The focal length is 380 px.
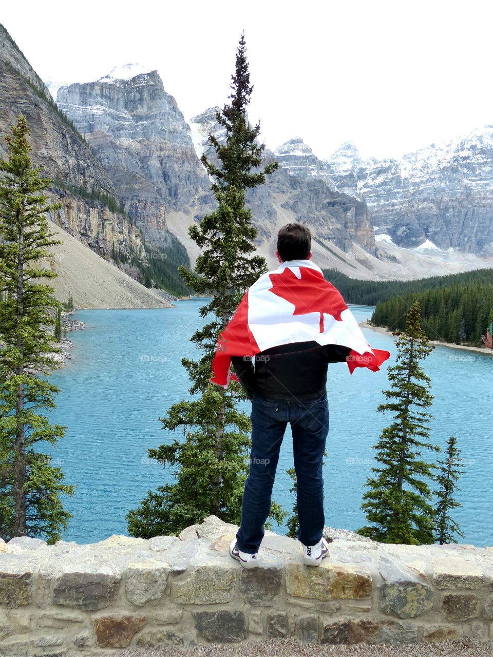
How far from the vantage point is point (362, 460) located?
24.0 meters

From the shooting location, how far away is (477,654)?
11.0 feet

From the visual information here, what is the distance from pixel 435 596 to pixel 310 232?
3.55 meters

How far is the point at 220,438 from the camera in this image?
11.0 m

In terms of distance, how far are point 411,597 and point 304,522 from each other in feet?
3.77

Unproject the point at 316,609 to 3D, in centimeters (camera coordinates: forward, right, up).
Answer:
(350, 64, -258)

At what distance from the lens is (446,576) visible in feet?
11.5

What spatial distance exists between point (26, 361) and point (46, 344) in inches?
42.7

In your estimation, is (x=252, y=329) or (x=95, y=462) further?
(x=95, y=462)

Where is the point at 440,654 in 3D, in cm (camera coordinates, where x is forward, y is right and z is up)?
(335, 170, -287)

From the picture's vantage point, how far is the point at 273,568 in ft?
11.6

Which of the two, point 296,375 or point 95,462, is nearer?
point 296,375

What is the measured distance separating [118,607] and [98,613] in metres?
0.16

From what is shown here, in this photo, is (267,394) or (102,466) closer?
(267,394)

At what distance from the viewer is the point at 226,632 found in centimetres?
345

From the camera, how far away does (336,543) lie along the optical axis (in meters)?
4.16

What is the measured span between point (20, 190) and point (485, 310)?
85115mm

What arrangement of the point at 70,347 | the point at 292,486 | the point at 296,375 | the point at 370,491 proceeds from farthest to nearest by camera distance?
the point at 70,347, the point at 292,486, the point at 370,491, the point at 296,375

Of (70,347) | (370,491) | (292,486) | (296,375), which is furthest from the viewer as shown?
(70,347)

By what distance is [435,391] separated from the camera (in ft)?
136

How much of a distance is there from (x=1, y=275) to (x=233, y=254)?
843cm

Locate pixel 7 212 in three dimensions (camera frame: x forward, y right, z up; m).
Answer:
(13.28, -8.30, 4.05)

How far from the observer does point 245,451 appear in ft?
39.1
